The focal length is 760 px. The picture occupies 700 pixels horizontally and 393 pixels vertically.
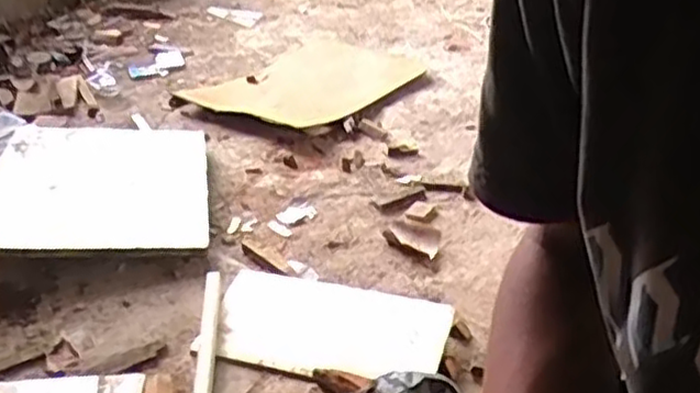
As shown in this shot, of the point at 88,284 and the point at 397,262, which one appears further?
the point at 397,262

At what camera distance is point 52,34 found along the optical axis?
2.167m

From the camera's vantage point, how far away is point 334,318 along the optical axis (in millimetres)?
1124

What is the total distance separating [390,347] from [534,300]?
0.614 m

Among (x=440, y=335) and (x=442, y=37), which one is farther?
(x=442, y=37)

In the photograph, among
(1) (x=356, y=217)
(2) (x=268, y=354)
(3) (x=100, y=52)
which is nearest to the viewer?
(2) (x=268, y=354)

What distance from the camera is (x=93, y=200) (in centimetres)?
134.5

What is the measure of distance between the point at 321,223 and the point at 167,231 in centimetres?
31.3

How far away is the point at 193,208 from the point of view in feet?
5.071

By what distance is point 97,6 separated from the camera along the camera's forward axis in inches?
92.87

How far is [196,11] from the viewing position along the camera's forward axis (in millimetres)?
2423

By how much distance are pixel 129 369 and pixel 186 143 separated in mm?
697

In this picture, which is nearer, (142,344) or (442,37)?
(142,344)

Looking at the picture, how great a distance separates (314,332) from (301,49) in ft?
4.011

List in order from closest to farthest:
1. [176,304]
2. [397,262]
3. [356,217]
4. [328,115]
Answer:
1. [176,304]
2. [397,262]
3. [356,217]
4. [328,115]

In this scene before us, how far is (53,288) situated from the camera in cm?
118.5

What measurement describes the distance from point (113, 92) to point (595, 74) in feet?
5.725

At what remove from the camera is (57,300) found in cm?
114.3

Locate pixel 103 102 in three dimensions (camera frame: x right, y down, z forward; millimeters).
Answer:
(-596, -227, 1830)

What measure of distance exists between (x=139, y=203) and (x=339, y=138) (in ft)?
1.505

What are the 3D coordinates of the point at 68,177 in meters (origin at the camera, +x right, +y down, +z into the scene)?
(-0.506, -0.035, 1.358)

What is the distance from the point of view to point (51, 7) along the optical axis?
7.412ft

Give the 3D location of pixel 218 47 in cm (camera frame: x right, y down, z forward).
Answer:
(-37.4, -42.3, 215.4)
